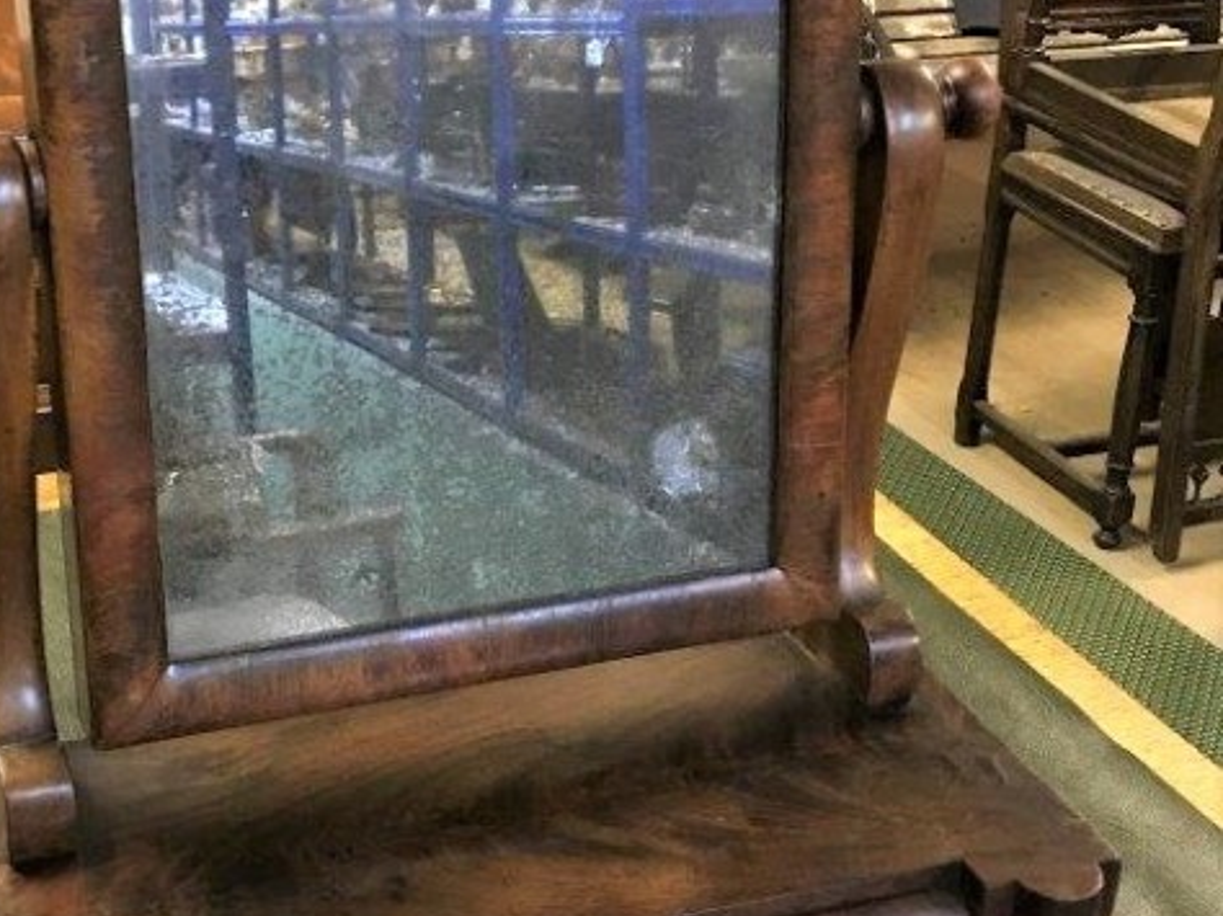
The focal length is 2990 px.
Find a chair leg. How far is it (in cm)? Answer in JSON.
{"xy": [1183, 388], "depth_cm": 355.2}
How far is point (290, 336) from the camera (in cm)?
217.3
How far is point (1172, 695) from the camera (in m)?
3.04
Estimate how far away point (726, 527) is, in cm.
229.4
